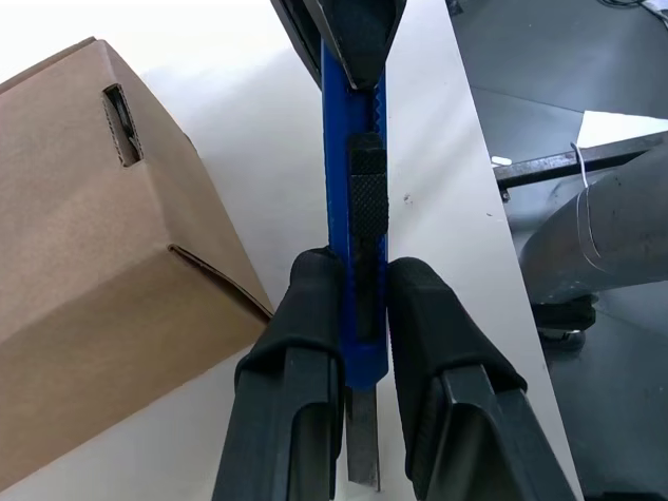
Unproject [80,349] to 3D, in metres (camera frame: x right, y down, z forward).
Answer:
(-0.061, 0.024, 0.099)

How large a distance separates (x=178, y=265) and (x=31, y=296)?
3.4 cm

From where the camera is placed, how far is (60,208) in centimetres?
10.2

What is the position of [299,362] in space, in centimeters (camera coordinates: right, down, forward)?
(-0.5, 1.6, 6.1)

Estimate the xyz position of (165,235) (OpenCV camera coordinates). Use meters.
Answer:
(-0.035, -0.003, 0.087)

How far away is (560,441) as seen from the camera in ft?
0.36

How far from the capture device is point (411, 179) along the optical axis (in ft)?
0.56

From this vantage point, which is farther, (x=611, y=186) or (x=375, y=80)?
(x=611, y=186)

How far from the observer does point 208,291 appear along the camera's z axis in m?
0.10

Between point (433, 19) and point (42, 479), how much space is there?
10.45 inches

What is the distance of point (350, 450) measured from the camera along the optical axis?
108 mm

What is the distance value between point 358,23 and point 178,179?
0.07 meters

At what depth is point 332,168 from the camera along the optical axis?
9.2 cm

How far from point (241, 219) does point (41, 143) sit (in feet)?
0.25

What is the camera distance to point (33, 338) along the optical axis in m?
0.09

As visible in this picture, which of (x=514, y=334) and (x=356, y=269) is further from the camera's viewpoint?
(x=514, y=334)

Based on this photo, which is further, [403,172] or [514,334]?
[403,172]

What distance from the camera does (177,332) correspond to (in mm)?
112

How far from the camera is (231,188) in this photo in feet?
0.62

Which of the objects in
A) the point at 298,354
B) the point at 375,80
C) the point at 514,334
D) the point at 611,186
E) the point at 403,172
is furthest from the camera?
the point at 611,186

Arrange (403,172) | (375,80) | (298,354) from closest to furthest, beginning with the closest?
(298,354)
(375,80)
(403,172)

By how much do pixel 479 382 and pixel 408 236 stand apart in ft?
0.33
